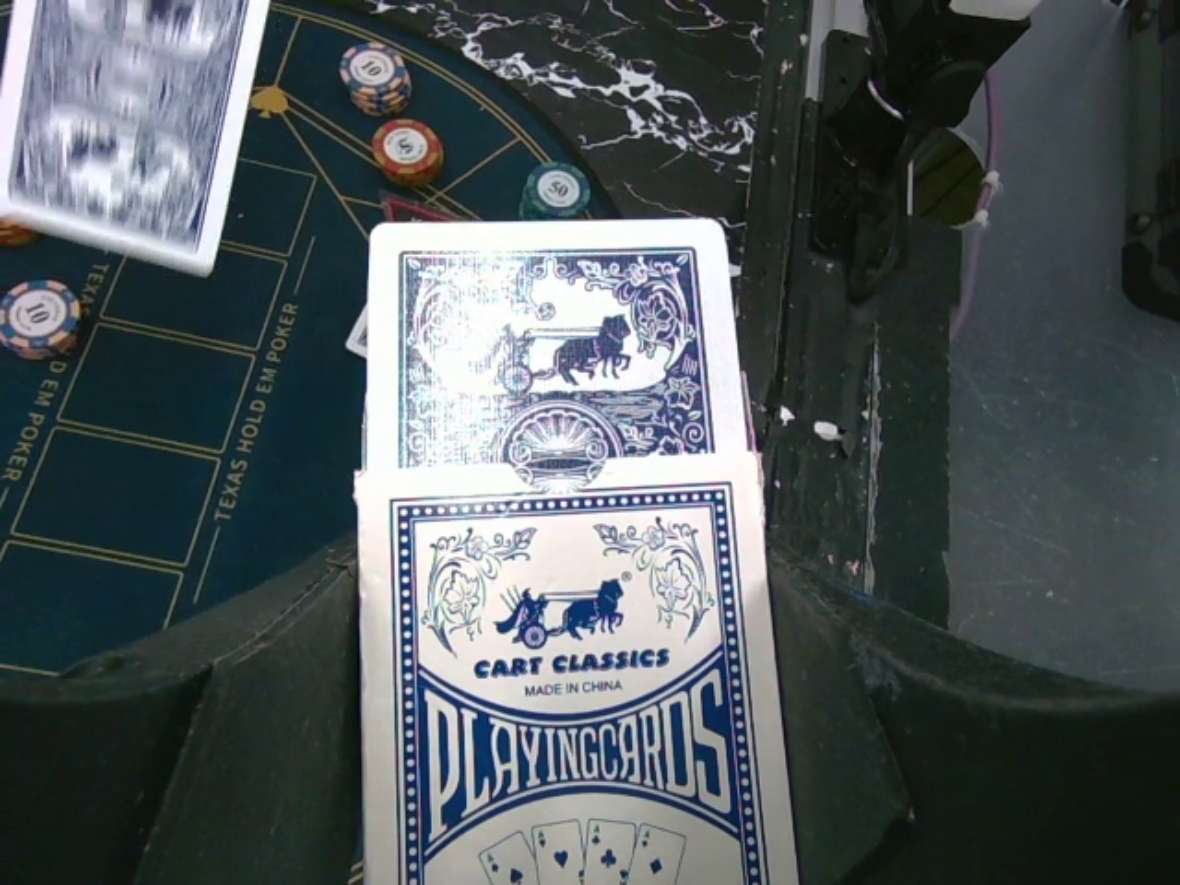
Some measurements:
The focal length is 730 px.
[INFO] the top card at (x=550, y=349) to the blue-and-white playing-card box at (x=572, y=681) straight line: 0.054 m
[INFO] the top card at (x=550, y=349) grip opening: 0.062 m
